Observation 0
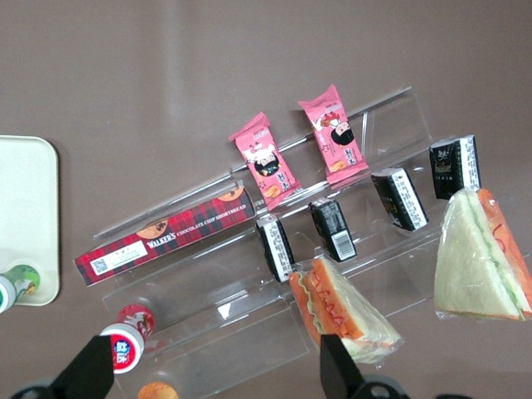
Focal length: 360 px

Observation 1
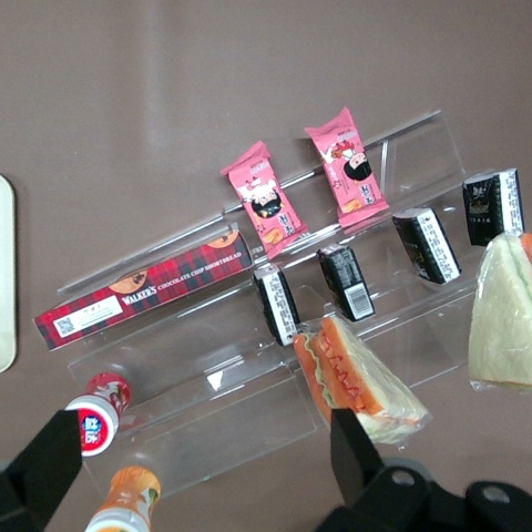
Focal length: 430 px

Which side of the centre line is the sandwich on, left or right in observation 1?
right
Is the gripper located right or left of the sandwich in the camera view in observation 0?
left
